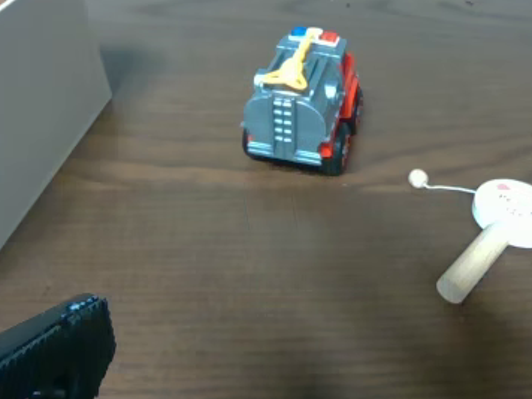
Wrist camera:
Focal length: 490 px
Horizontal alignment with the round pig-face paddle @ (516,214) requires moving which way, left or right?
With respect to the fingers, the round pig-face paddle @ (516,214) is located on the right.
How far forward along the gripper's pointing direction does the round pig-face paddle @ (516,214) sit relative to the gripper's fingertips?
Along the gripper's pointing direction, the round pig-face paddle @ (516,214) lies ahead of the fingertips by 16.4 centimeters.
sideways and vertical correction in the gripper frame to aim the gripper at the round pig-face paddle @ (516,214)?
To line the gripper up with the round pig-face paddle @ (516,214) in its own frame, it should move 10.1 centimeters right and 6.8 centimeters down.
